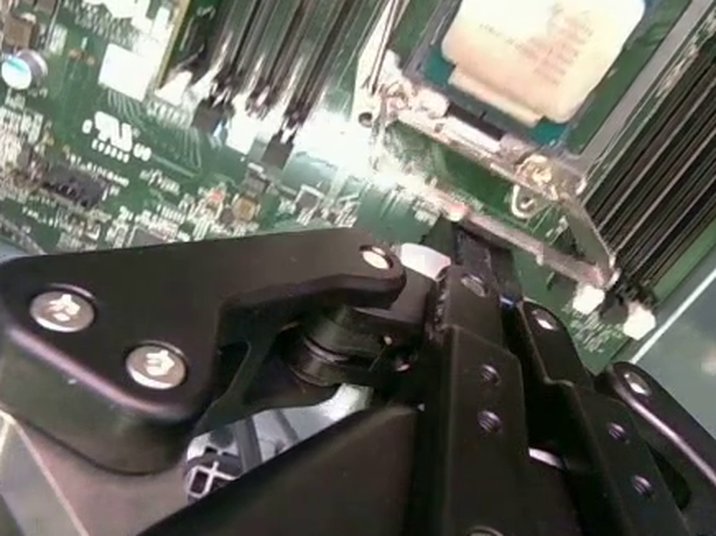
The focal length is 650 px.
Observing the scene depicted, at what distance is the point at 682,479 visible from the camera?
100mm

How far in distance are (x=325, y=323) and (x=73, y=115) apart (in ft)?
0.45

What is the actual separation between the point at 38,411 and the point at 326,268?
0.153 feet

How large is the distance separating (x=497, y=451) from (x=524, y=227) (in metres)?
0.14

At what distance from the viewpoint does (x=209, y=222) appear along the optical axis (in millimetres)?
218

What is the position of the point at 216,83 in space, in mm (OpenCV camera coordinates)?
(-38, -50, 183)

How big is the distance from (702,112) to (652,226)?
0.122ft

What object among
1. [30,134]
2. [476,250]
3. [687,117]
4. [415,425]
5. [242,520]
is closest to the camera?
[242,520]

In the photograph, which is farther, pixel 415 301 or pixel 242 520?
pixel 415 301

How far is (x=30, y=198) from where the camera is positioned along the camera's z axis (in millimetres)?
219

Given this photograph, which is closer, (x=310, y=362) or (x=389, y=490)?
(x=389, y=490)

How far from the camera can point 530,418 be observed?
10.5 cm

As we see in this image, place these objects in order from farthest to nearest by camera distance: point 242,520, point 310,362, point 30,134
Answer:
point 30,134 > point 310,362 > point 242,520

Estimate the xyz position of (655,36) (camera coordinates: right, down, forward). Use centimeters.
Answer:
(8.2, -6.4, 17.3)

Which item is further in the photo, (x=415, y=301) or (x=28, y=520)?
(x=415, y=301)

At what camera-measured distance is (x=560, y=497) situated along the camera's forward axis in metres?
0.09

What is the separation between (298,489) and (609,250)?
6.45 inches

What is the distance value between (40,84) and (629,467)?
0.624 feet

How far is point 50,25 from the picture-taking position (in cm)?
19.0

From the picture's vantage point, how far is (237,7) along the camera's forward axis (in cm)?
17.9

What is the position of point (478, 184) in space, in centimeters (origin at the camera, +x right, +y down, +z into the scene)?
(3.8, -2.6, 20.2)

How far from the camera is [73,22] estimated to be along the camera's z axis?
189 mm

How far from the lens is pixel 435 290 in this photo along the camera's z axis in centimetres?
12.1
